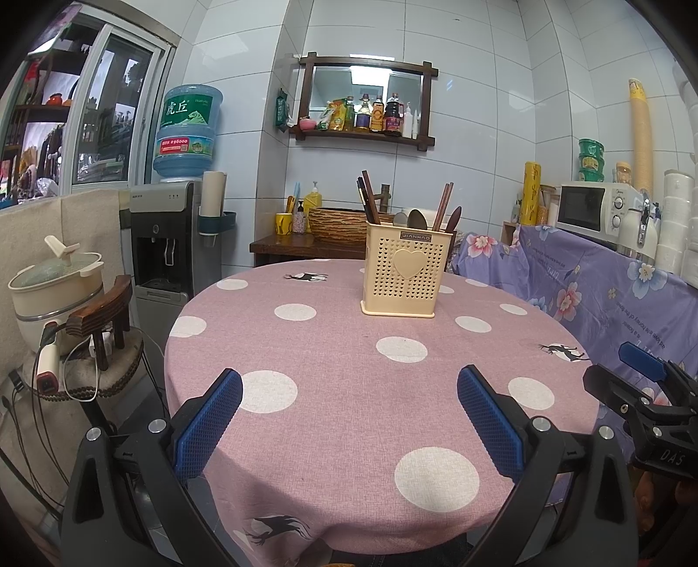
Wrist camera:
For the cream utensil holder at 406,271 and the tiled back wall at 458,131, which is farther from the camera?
The tiled back wall.
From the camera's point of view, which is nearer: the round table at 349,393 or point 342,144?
The round table at 349,393.
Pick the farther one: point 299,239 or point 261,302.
Point 299,239.
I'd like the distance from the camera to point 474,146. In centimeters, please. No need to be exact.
124 centimeters.
